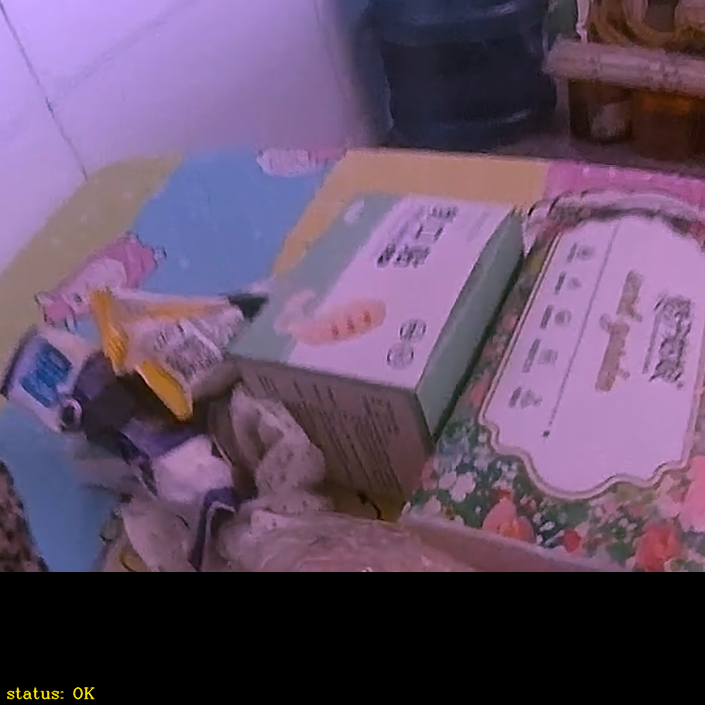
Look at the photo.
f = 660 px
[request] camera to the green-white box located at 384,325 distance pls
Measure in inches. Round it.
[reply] The camera is 7 inches from the green-white box located at 384,325.
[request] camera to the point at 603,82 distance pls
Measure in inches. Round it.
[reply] 34 inches, roughly.
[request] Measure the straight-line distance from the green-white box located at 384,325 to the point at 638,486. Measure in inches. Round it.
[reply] Estimated: 3 inches.
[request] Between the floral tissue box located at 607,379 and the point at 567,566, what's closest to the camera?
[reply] Pretty sure it's the point at 567,566.
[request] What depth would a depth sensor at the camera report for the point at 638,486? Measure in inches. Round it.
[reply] It's about 6 inches away.
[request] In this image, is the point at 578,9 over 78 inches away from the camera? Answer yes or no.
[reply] No.
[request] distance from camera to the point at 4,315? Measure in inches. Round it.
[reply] The camera is 15 inches from the point at 4,315.
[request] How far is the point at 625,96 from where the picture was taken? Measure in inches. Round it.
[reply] Close to 34 inches.
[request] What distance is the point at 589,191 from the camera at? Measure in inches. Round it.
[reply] Roughly 13 inches from the viewpoint.
